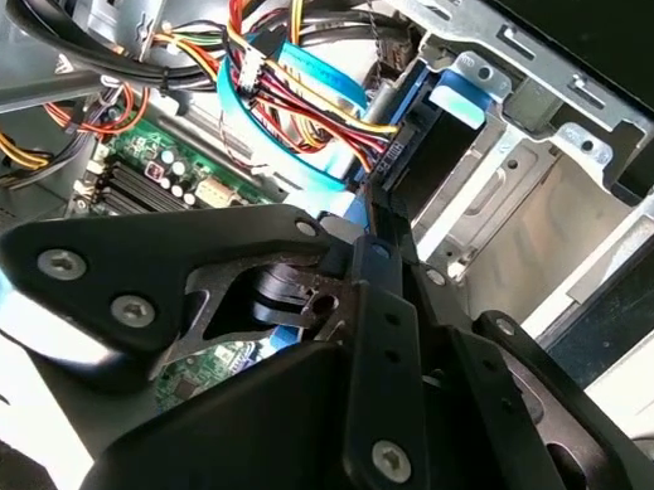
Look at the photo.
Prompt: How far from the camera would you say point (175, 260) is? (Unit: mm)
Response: ~88mm.

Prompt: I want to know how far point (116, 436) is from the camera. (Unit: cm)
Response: ~7cm.

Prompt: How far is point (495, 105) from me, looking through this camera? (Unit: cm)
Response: ~14cm.

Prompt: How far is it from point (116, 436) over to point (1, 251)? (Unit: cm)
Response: ~3cm.

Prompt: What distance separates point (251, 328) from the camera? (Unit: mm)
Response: ~116mm.

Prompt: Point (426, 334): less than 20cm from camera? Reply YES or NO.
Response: YES.

